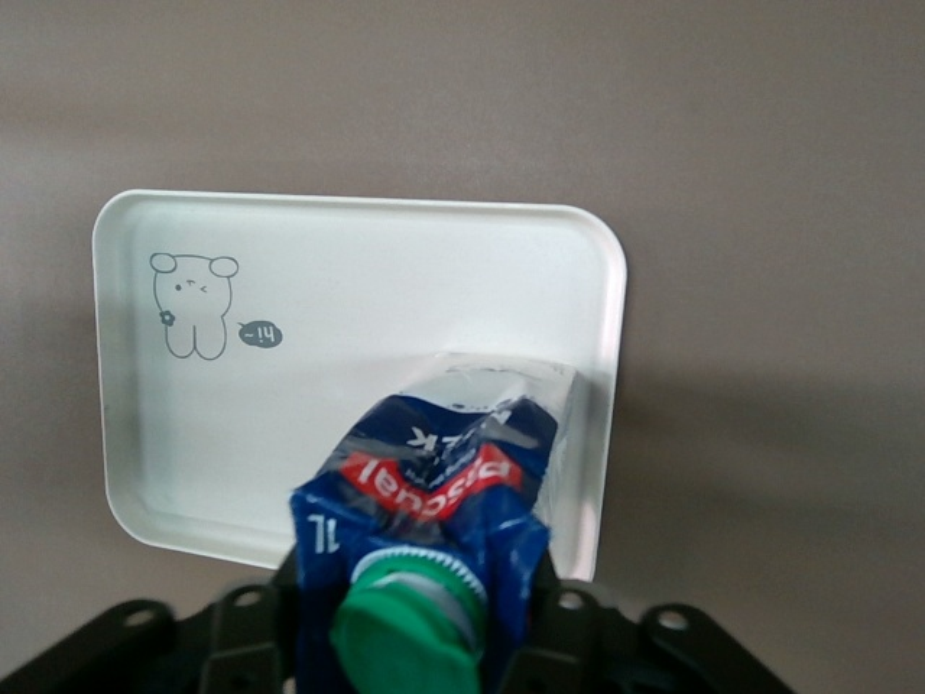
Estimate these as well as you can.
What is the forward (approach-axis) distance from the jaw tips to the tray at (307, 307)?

165 millimetres from the fingertips.

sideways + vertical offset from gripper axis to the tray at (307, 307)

The offset is 79 millimetres to the left and 65 millimetres up.

